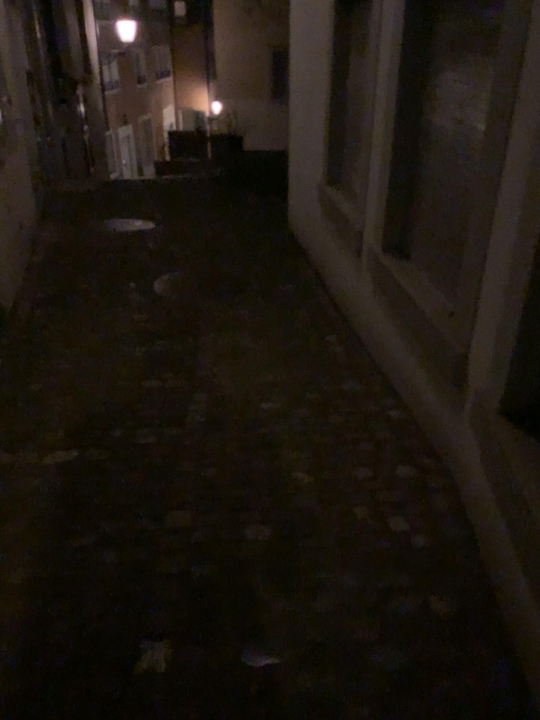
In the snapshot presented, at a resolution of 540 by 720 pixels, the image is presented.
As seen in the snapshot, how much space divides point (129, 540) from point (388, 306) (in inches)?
64.7

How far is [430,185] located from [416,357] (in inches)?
28.8

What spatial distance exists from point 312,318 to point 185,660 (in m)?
2.50

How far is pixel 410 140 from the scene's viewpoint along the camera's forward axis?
269 centimetres

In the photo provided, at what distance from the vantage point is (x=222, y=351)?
129 inches

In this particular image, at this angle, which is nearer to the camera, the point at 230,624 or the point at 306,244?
the point at 230,624

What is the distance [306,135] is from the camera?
435cm

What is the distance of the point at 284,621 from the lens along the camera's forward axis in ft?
5.26

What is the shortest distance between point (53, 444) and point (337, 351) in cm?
157

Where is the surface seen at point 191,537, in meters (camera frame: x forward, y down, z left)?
(1.92, 0.60, 0.25)

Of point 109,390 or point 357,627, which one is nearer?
point 357,627

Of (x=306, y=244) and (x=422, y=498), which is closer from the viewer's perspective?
(x=422, y=498)

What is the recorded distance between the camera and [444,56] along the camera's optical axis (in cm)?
228

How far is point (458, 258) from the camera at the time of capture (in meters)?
2.21

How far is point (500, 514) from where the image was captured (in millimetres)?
1640

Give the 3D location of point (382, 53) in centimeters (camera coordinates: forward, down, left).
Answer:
(276, -139, -53)

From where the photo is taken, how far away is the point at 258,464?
7.52ft

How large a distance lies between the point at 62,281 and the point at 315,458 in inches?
116

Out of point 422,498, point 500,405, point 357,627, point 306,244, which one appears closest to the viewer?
point 357,627

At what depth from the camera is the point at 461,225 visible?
2.18m

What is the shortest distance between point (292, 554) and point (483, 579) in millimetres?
562

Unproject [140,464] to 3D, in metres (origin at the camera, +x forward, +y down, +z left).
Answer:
(2.30, 0.44, 0.50)

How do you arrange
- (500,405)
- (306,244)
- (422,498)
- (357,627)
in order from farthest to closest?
(306,244), (422,498), (500,405), (357,627)
